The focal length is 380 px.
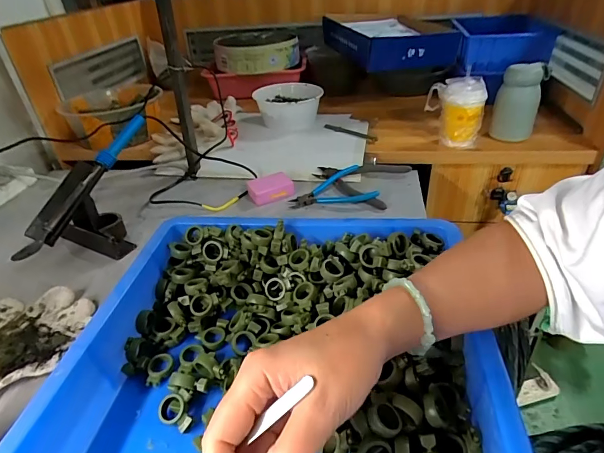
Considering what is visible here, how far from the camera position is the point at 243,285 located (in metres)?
0.462

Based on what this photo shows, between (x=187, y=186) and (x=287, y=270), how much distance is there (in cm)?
39.7

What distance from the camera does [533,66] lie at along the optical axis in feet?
2.393

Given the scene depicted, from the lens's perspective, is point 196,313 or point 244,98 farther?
point 244,98

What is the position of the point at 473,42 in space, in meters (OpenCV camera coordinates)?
(0.396, -0.428, 0.888)

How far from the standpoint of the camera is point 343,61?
1005mm

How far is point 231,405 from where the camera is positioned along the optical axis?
22.0 cm

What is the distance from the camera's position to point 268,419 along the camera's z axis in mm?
222

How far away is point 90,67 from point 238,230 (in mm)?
1019

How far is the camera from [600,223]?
264mm

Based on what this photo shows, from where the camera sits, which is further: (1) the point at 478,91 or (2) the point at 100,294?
(1) the point at 478,91

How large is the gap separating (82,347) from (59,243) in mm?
378

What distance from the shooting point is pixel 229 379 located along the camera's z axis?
0.374 metres

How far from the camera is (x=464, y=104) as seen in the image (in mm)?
733

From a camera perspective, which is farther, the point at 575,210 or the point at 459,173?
the point at 459,173

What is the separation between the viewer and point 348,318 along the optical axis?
25.6 centimetres

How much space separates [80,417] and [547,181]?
2.892 feet

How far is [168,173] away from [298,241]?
0.458m

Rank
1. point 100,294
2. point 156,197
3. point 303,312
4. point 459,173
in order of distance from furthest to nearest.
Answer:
point 459,173 → point 156,197 → point 100,294 → point 303,312

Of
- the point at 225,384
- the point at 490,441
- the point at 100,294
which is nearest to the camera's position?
the point at 490,441

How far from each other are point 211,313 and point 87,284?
227 millimetres

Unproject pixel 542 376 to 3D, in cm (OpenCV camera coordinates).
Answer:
(70.2, 44.0, 112.0)

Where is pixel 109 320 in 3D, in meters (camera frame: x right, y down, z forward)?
(-0.194, 0.095, 0.387)
